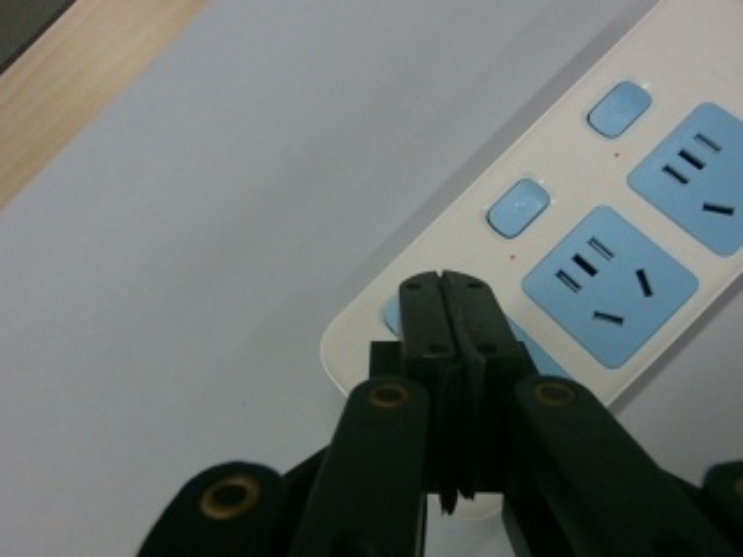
Tell me how far into the scene the small blue button at [623, 105] sits, measured from the camera. Give it in meters. Number only. Answer: 0.15
How much length does the small blue button at [623, 105] have in meters? Number only. Answer: 0.02
What's the straight distance from the power strip at [630, 205] over to the small blue button at [623, 105] in meters? Number only. Answer: 0.03
gripper aperture needed for the small blue button at [623, 105] in meters? Number only. Answer: 0.01
